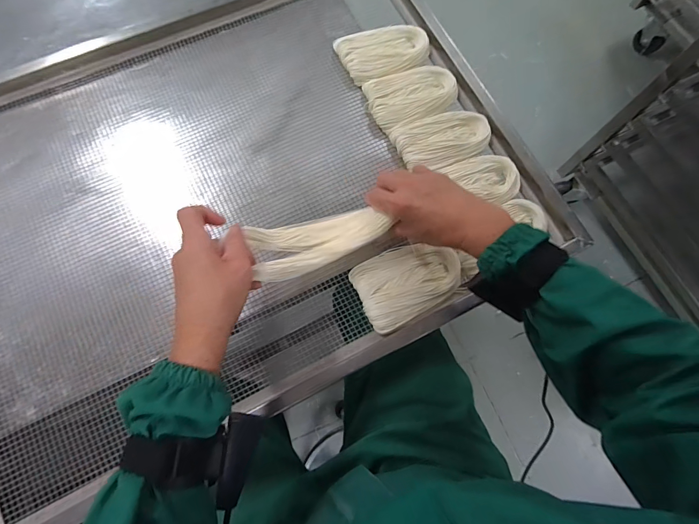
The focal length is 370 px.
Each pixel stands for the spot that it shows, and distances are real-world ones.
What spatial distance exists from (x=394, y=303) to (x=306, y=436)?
754 mm

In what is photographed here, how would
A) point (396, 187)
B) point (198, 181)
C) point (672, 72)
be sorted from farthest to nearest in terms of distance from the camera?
point (672, 72)
point (198, 181)
point (396, 187)

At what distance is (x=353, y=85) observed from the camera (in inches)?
22.15

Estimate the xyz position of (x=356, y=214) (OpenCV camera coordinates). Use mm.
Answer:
(8, -59, 461)

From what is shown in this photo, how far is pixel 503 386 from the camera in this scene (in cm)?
108.0

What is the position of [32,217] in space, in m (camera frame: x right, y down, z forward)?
(-0.429, -0.061, 0.504)

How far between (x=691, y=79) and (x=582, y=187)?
0.470 m

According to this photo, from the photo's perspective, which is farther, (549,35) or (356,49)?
(549,35)

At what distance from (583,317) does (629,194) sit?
962 millimetres

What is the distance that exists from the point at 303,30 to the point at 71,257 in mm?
473

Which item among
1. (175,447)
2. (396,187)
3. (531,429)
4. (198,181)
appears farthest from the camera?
(531,429)

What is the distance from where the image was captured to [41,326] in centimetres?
46.8

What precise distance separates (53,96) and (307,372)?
56.1cm

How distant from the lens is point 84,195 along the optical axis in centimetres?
51.6

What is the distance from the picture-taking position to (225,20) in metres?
0.589

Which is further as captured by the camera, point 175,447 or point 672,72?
point 672,72

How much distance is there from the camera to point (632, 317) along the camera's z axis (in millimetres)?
327

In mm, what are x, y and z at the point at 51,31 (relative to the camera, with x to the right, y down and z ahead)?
(-483, -374, 604)

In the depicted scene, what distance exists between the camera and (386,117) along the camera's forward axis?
0.533 metres

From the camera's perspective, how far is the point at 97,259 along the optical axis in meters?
0.490

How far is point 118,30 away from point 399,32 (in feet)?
1.463

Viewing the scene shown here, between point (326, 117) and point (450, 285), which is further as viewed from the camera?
point (326, 117)

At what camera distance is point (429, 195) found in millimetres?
404
